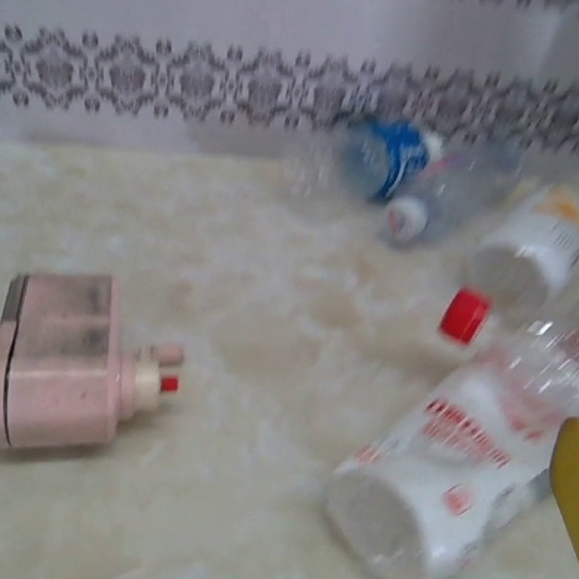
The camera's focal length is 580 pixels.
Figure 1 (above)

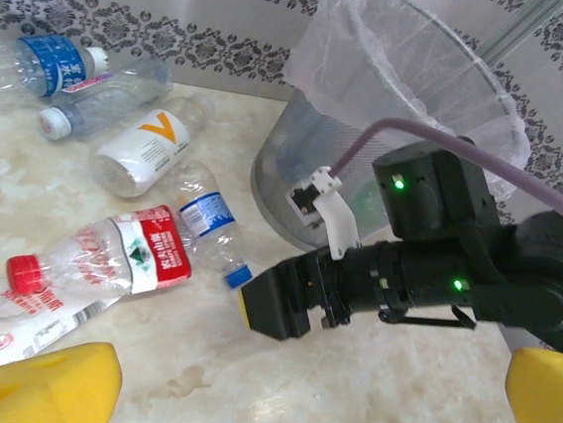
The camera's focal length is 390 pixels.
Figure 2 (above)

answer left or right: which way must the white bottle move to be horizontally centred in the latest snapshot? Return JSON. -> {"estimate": "right"}
